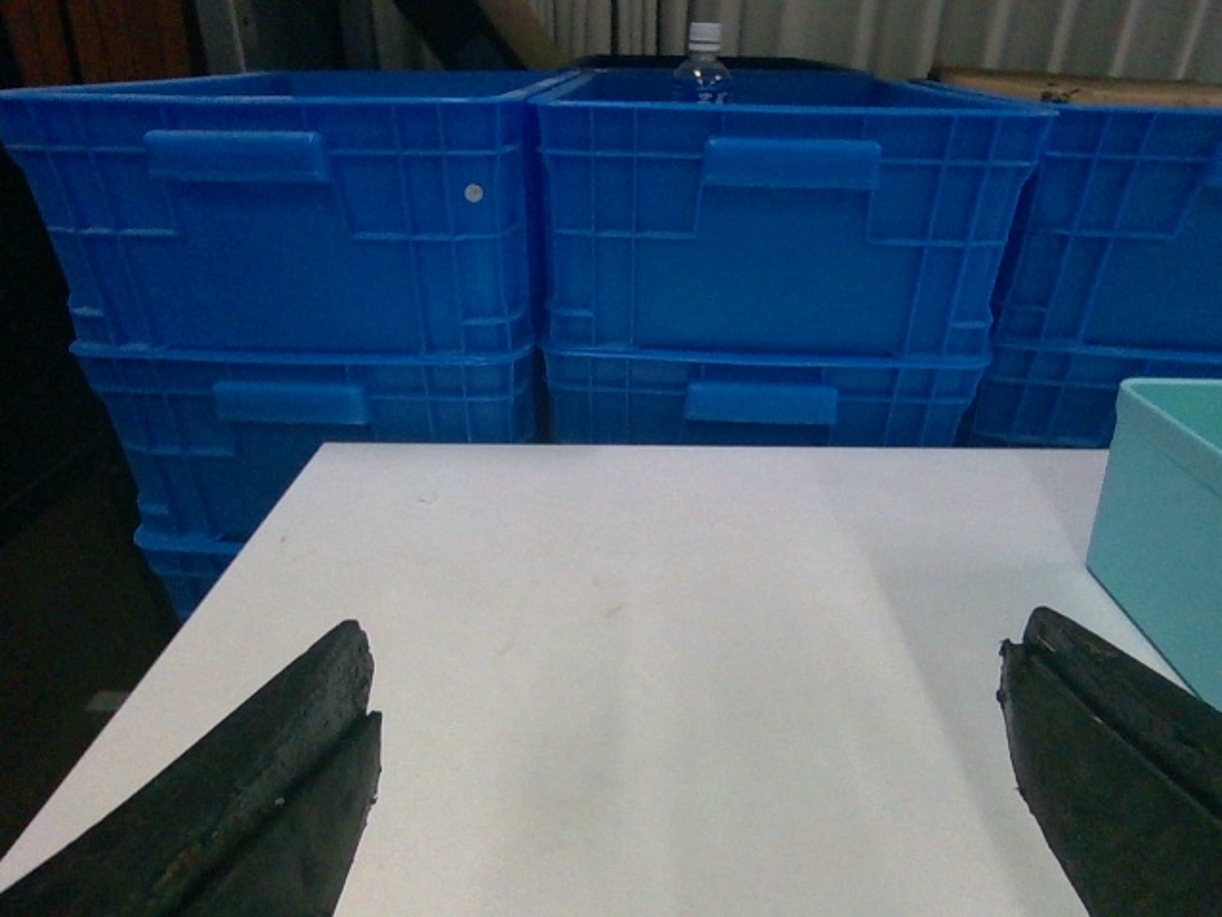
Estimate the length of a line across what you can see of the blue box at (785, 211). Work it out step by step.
Real size ≈ 29.4 cm
Edge pixels: (548, 206), (1010, 217)
Size in pixels = sqrt((1010 - 548)^2 + (217 - 206)^2) = 462 px
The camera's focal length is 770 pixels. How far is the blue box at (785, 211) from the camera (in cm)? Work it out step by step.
Distance from the camera = focal length * real size / size in pixels = 770 * 29.4 / 462 = 49.0 cm
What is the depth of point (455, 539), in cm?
43.8
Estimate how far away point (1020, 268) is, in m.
0.543
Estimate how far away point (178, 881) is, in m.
0.063
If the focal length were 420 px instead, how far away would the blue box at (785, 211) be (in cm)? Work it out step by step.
Distance from the camera = focal length * real size / size in pixels = 420 * 29.4 / 462 = 26.7 cm
